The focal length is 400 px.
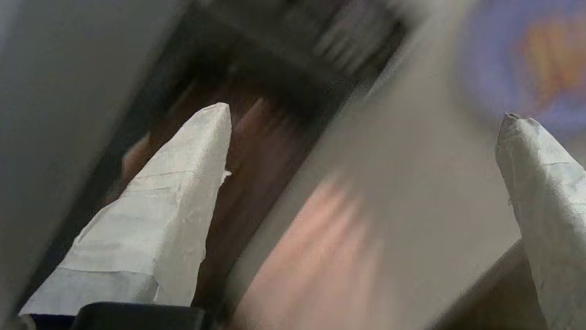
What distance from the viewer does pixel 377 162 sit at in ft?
1.692

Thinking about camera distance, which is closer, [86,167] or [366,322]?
[86,167]

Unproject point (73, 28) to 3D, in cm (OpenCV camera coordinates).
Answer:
(-21.7, -13.6, 40.8)

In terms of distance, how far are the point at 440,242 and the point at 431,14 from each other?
0.933 feet

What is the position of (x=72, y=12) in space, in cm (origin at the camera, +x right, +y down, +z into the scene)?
(-22.1, -15.4, 41.3)

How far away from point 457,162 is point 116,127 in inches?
13.85

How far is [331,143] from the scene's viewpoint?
22.09 inches

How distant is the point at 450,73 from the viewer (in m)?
0.466

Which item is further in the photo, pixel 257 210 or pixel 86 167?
pixel 257 210

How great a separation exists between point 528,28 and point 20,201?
1.855 feet

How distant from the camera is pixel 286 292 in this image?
1.888ft

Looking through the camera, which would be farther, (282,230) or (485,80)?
(282,230)

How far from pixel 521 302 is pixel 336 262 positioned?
224mm

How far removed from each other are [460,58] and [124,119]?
371 mm

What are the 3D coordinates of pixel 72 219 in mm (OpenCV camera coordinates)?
(-191, 46, 367)

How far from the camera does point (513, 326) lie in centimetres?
39.9

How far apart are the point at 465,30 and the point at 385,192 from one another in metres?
0.218

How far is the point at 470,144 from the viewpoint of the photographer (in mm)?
441

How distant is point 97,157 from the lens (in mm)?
352

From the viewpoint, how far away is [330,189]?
1.825 ft

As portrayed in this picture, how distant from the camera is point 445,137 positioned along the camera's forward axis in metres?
0.461
